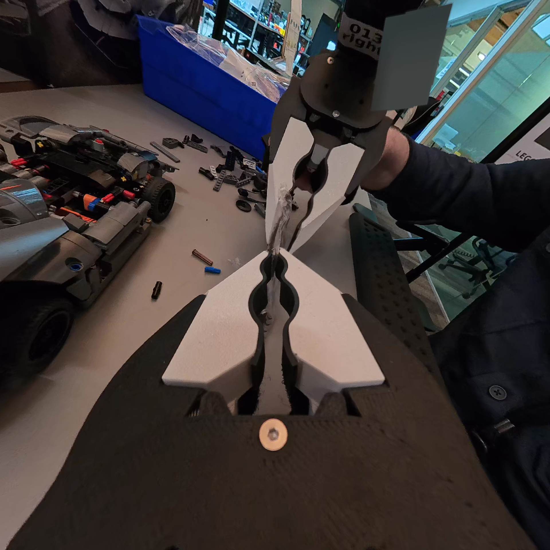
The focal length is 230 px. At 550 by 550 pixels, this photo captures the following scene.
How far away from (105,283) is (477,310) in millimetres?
423

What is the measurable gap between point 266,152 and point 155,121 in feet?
0.820

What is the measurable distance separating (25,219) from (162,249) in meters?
0.113

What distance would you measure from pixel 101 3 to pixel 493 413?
69.9cm

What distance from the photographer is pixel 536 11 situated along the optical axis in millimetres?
2583

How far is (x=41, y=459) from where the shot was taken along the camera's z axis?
0.382 feet

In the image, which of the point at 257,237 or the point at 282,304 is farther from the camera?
the point at 257,237

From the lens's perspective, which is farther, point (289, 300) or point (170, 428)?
point (289, 300)

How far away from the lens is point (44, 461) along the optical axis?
0.116 metres

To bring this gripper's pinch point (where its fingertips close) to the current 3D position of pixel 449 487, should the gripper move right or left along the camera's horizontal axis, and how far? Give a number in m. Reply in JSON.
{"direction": "right", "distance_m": 0.032}

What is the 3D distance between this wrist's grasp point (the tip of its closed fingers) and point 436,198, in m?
0.375

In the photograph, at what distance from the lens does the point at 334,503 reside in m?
0.040

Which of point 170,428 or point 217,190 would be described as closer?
point 170,428

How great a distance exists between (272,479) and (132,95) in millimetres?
567

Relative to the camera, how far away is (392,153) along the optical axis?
293 millimetres

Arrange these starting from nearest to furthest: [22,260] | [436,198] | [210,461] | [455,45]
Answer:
[210,461]
[22,260]
[436,198]
[455,45]

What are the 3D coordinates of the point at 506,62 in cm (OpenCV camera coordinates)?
(311.5, -286.4, 310.7)

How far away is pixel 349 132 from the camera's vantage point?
7.26 inches

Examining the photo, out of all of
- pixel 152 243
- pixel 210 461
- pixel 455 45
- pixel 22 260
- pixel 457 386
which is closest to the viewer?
pixel 210 461

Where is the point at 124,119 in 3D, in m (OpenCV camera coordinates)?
(-0.227, -0.235, 0.347)

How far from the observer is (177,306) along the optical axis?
0.199 meters

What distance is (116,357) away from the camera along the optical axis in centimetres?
15.7

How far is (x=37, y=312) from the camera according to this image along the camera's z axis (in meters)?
0.118

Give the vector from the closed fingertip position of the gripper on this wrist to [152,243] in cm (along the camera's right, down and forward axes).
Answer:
(-12.2, -1.6, 7.8)

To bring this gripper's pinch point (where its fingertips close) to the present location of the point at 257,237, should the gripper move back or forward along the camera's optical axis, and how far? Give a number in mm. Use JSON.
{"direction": "forward", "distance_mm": 159}

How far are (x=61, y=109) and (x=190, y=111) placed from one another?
0.666 feet

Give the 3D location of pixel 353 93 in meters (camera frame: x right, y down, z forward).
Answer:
(0.061, -0.142, 0.181)
